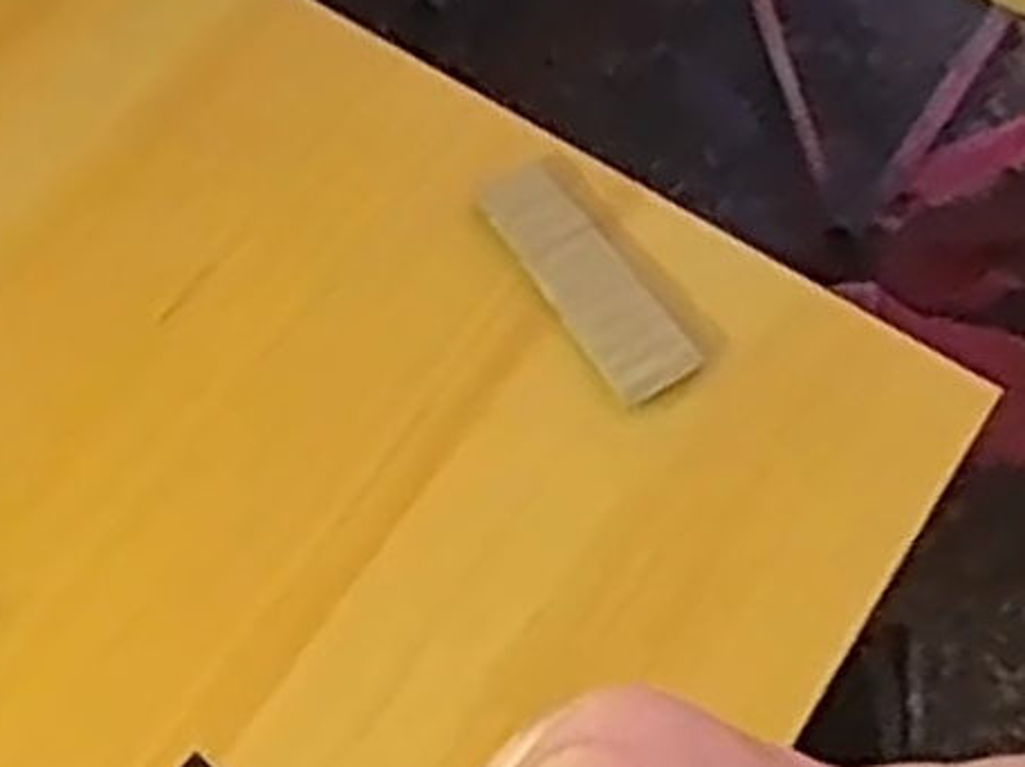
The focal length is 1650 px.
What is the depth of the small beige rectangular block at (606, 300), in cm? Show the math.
Edge pixels: (503, 174), (674, 392)
Real size ~ 8.3 cm
Size in the image = sqrt((674 - 503)**2 + (392 - 174)**2) = 277 px
Depth = focal length * real size / size in the image = 1650 * 8.3 / 277 = 49.4 cm
